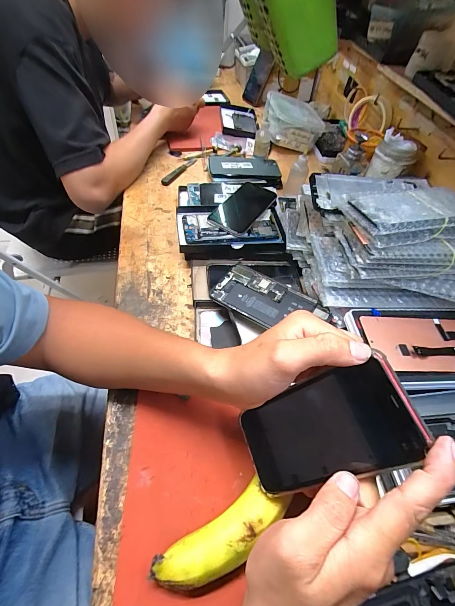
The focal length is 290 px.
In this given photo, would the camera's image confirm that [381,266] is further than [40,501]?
No

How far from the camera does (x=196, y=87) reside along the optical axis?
0.91 m

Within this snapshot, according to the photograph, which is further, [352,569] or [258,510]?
[258,510]

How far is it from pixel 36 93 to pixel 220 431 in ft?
1.86

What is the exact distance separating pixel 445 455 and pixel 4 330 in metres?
0.37

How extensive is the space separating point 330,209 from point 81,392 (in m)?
0.49

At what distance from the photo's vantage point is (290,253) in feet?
1.55

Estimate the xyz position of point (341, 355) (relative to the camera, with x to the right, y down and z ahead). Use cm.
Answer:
(7.8, 3.6, 20.1)

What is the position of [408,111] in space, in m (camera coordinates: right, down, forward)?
(0.354, -0.377, 0.578)

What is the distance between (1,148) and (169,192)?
0.32m

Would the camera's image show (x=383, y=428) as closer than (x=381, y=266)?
Yes

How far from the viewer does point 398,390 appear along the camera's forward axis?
195mm

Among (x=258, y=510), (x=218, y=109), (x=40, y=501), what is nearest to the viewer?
(x=258, y=510)

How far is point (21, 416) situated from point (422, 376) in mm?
561

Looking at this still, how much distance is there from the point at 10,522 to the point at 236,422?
0.31 metres

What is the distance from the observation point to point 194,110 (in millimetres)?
641

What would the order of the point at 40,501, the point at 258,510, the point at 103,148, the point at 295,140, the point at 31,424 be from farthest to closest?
1. the point at 295,140
2. the point at 103,148
3. the point at 31,424
4. the point at 40,501
5. the point at 258,510

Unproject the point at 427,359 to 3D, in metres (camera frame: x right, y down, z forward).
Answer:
(0.226, 0.063, 0.333)

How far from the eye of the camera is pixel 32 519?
39.7 cm

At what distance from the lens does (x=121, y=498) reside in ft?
0.94

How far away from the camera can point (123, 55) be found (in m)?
0.85

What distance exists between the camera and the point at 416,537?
270mm

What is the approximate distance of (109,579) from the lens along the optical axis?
0.25 metres
